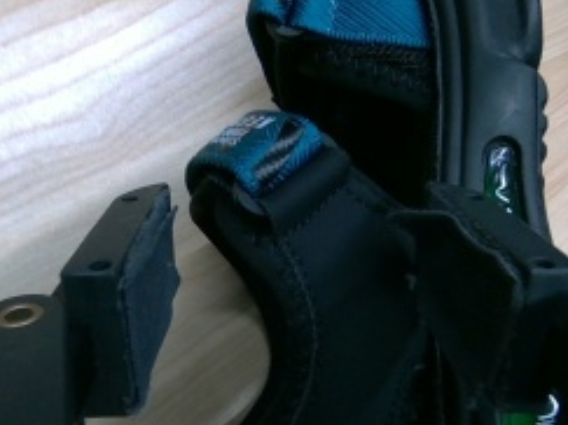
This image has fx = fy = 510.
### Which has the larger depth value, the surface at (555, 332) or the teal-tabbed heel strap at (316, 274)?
the teal-tabbed heel strap at (316, 274)

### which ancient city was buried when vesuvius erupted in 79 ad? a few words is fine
pompeii, in roman italy

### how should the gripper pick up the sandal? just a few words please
pinch the padded strap firmly

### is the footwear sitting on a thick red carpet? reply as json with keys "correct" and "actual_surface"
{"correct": false, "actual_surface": "pale wood-grain surface"}

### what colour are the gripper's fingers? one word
black

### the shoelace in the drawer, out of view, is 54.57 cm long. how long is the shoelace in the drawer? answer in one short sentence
the shoelace in the drawer is 54.57 cm long.

